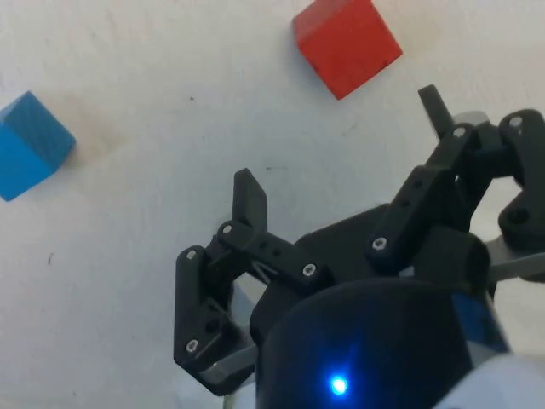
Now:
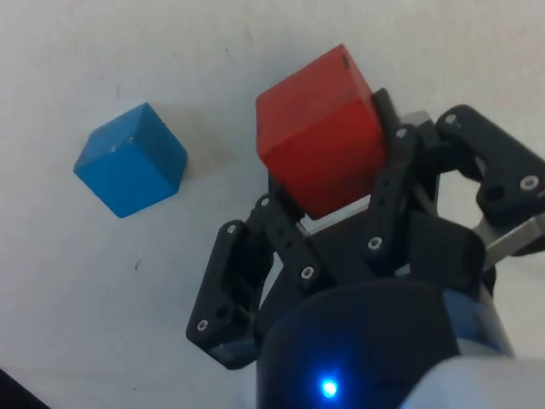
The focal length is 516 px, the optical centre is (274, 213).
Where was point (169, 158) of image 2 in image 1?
[50, 141]
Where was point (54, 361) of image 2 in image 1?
out of view
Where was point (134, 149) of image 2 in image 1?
[7, 129]
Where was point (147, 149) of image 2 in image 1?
[22, 130]
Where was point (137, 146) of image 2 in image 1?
[9, 127]
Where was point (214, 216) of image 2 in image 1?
[115, 203]
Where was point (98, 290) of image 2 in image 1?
[18, 286]
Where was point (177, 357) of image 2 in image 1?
[108, 354]
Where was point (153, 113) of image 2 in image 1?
[36, 100]
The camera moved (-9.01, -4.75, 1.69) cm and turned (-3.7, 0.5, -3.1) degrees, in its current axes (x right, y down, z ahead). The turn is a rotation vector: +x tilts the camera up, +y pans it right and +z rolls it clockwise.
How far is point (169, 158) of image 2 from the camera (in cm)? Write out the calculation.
In image 1: (50, 141)
Lens distortion: small
Without the rotation = (50, 141) rotated by (3.7, -0.5, 3.1) degrees = (47, 94)
Disparity in x = 47 - 169 = -122 px
Pixels from centre = 47 - 274 = -227 px
Depth = (focal length * move right - pixels from centre * move ahead) / disparity = (516 * (-9.01) - (-227) * 1.69) / (-122) = (-4649.16 - (-383.63)) / (-122) = -4265.53 / (-122) = 35.0 cm
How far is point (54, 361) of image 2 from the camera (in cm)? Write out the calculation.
In image 1: out of view, so can't triangulate
Depth by eye: about 57.0 cm
